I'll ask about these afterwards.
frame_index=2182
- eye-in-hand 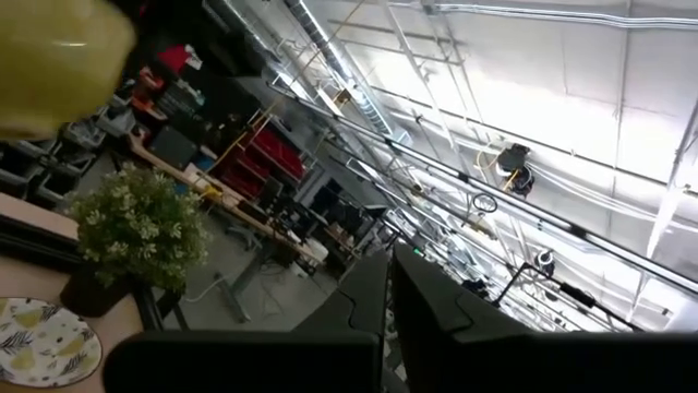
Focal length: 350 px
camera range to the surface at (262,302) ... 11 feet
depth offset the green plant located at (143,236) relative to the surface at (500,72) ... -9 feet
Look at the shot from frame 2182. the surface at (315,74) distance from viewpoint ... 16 feet
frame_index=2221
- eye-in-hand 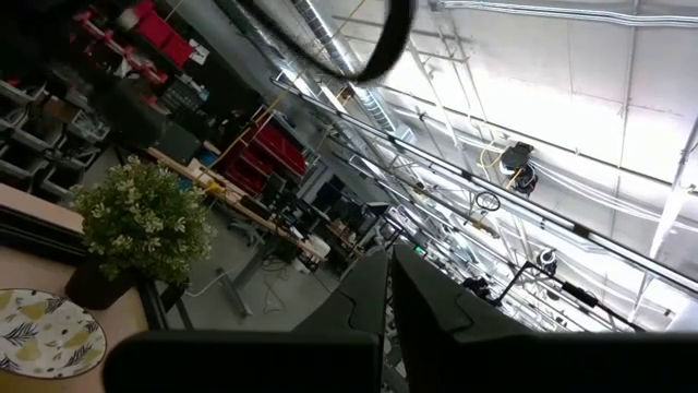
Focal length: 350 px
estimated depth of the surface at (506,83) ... 11 feet
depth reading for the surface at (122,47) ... 6 feet
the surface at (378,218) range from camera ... 16 feet
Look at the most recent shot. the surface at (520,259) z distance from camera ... 15 feet
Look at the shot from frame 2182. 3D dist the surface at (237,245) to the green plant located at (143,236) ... 13 feet
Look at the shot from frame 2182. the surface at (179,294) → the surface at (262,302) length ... 9 feet
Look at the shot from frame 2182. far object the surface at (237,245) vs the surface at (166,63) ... the surface at (237,245)
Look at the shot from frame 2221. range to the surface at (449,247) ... 16 feet
